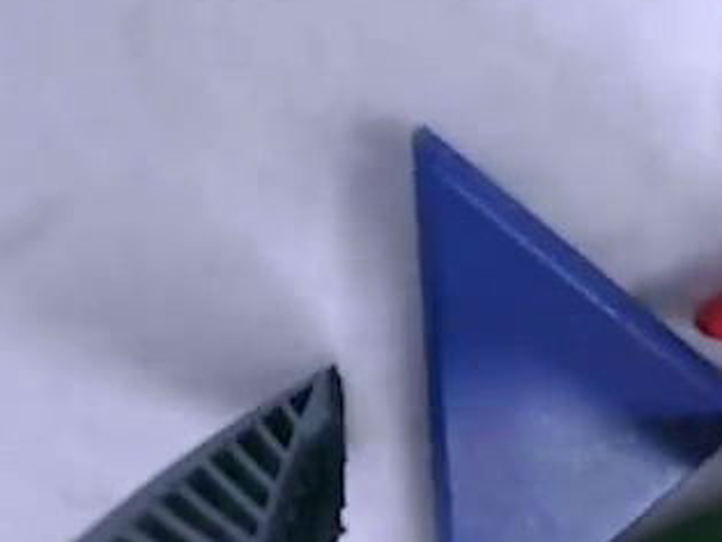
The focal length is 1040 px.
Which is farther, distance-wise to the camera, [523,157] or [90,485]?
[90,485]

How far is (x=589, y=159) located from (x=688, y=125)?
0.033ft

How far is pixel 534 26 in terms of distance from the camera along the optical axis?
9.7 cm

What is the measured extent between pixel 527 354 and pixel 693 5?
3.7cm

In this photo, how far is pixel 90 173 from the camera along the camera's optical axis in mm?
105

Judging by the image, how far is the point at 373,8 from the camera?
3.80 inches

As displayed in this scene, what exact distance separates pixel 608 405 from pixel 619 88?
32 millimetres

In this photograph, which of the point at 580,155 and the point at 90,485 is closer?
the point at 580,155

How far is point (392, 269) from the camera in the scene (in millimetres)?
109

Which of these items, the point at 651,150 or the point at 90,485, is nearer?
the point at 651,150

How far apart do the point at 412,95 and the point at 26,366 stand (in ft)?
0.172

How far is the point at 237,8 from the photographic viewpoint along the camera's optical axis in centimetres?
9.7

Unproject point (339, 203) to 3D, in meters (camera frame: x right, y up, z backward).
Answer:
(-0.002, 0.007, -0.106)

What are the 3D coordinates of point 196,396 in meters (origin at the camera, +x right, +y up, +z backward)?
(-0.018, -0.014, -0.117)

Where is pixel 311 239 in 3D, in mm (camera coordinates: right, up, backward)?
(-5, 3, -108)

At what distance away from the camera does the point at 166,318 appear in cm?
11.3

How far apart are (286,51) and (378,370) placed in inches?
1.46

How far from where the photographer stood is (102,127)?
10.3 centimetres

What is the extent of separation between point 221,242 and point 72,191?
0.052ft

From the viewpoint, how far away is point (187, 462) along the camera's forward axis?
0.105 m

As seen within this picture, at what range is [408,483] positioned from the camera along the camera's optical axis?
0.400 feet
